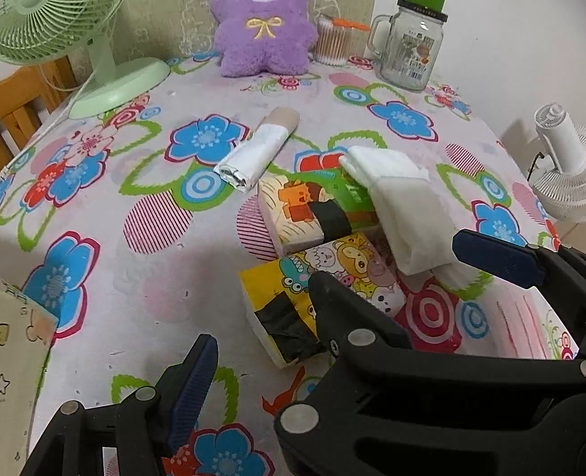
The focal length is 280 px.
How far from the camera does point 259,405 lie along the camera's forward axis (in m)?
0.119

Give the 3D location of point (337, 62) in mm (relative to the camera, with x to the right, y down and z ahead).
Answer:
(69, -280, 371)

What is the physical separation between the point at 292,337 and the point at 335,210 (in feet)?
0.257

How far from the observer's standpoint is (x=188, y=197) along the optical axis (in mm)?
194

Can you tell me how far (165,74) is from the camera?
0.331 metres

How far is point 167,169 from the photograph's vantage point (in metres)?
0.211

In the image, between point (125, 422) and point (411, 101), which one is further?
point (411, 101)

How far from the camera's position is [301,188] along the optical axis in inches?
6.57

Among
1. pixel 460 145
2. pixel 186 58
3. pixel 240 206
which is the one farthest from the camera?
pixel 186 58

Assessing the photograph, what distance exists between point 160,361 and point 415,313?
5.98 inches

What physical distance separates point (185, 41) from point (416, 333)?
1.754 ft

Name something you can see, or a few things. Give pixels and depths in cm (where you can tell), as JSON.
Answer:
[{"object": "white drawstring pouch", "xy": [406, 215], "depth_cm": 14.2}, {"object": "green fan", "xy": [56, 2]}, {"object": "orange-and-green pack", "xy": [308, 215], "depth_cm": 15.7}, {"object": "glass jar mug", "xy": [411, 47]}, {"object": "cotton-swab tub", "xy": [332, 44], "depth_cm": 34.3}, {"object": "purple plush", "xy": [263, 21]}]

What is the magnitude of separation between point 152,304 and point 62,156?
245 mm

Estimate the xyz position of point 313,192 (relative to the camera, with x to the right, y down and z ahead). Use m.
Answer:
(0.012, -0.027, 0.166)

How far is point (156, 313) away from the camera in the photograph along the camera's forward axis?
5.60 inches

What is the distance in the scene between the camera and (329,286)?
0.314 ft

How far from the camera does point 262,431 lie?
112 mm

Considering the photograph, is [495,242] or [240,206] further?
[240,206]
